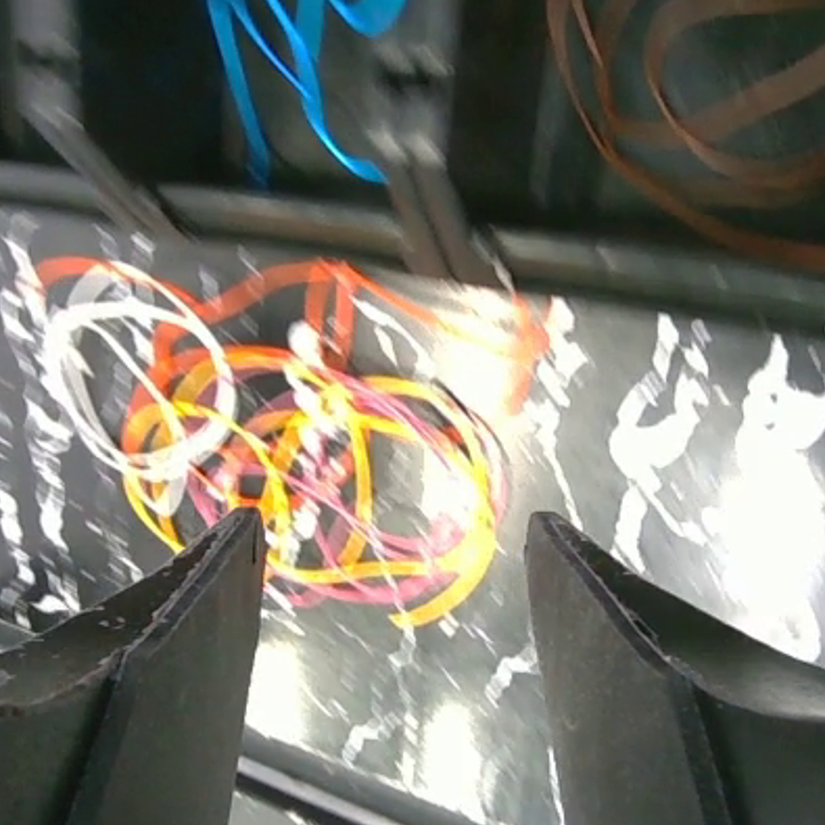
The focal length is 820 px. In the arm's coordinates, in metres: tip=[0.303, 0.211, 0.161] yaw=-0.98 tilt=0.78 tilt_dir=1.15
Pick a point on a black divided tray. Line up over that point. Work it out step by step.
Black divided tray: at (30, 55)
Going straight down, the gripper lands at: (598, 390)
Gap right in the image ≈ -0.153 m
Gap up in the image ≈ 0.105 m
Image right, in the arm's axes = (cos(yaw), sin(yaw)) = (cos(-0.98), sin(-0.98)) = (0.557, -0.830)
Image up, in the arm's axes = (-sin(yaw), cos(yaw)) = (0.830, 0.557)
Move = gap right × image right + gap up × image up = -0.153 × (0.557, -0.830) + 0.105 × (0.830, 0.557) = (0.002, 0.185) m
Goal = tip + move = (0.303, 0.211) + (0.002, 0.185) = (0.305, 0.396) m
Distance to move = √(0.002² + 0.185²) = 0.185 m
Lined up before moving (within 0.02 m)? 0.185 ≥ 0.02, so no
